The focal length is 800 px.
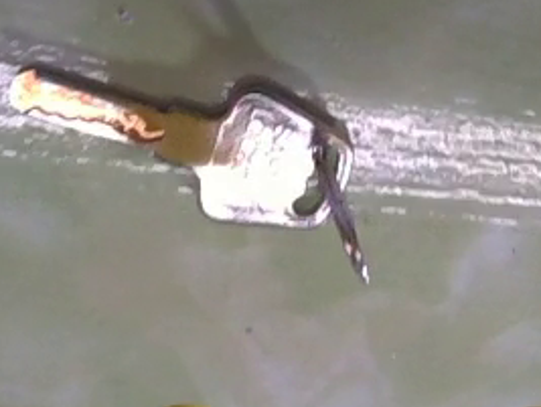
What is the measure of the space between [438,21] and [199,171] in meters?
0.045

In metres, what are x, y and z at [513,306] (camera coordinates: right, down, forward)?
(0.046, 0.019, 0.148)

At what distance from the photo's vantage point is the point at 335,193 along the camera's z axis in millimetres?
134

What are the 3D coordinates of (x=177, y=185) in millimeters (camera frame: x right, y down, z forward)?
(-15, -3, 132)

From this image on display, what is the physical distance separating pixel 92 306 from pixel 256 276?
29 millimetres

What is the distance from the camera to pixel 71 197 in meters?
0.133

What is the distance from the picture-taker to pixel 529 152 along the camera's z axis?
0.431 ft

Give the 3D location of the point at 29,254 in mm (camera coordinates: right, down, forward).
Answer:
(-40, 8, 138)

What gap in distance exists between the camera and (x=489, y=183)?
0.134 m

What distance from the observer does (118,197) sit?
0.133 m

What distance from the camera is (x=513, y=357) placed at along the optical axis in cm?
15.5

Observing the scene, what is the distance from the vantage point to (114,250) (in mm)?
138

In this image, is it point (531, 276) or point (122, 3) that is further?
point (531, 276)

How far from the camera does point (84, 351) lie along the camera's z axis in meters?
0.149

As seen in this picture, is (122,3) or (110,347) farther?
(110,347)

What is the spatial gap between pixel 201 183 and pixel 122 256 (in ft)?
0.064

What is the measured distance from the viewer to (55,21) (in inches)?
4.65

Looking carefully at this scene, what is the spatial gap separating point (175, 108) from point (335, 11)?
0.029 meters

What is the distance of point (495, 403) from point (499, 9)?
83mm

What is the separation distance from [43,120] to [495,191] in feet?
0.246

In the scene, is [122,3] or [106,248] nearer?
[122,3]
